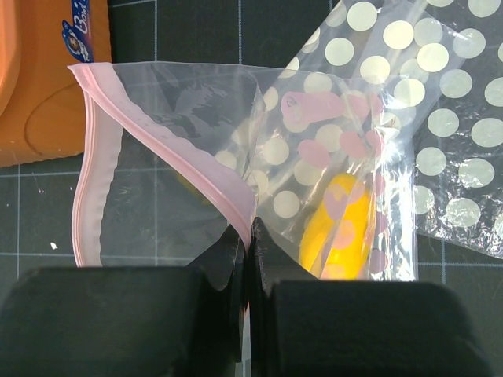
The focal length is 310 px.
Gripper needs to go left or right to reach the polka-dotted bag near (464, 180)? Right, judging by the image.
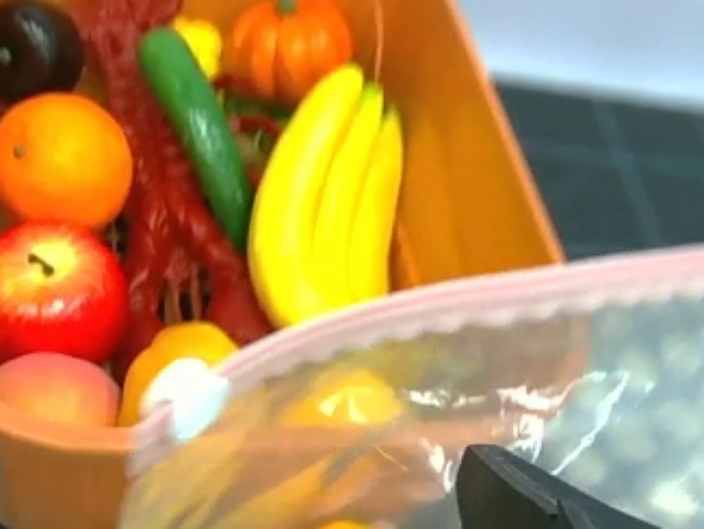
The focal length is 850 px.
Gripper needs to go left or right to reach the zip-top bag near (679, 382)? Right, judging by the image.
